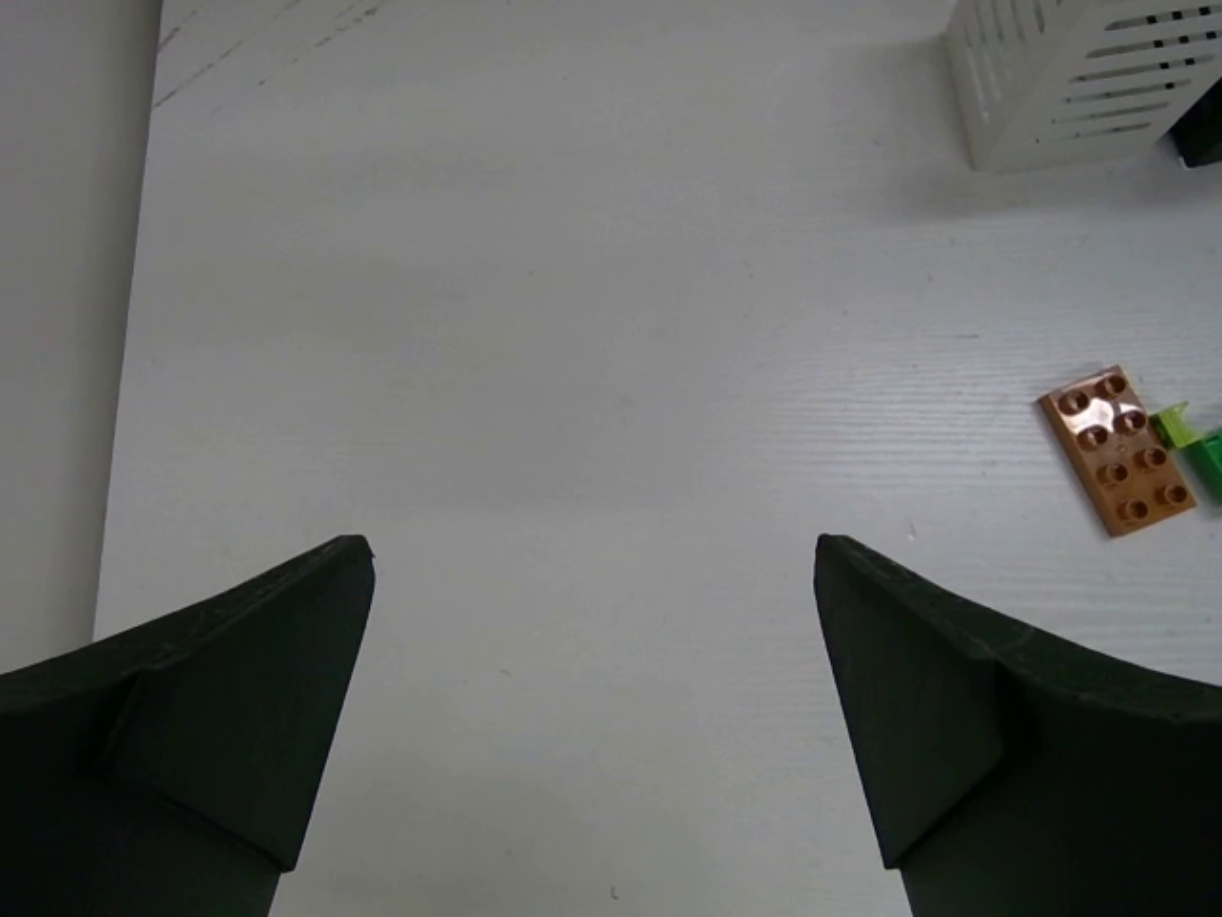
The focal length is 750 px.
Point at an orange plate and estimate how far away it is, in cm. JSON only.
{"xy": [1135, 486], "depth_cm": 29.5}
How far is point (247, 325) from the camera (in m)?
0.359
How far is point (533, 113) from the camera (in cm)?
36.1
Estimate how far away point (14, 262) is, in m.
0.317
